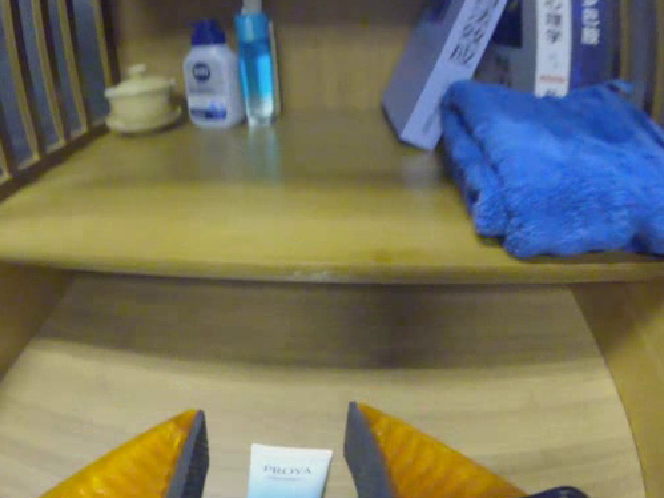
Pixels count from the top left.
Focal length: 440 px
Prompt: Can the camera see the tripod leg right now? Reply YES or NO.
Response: NO.

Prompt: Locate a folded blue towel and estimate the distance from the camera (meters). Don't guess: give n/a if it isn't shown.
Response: (576, 171), 0.198m

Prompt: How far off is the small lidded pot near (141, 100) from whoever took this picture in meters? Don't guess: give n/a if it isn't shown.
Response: ~0.410m.

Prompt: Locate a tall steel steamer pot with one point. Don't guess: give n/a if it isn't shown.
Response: n/a

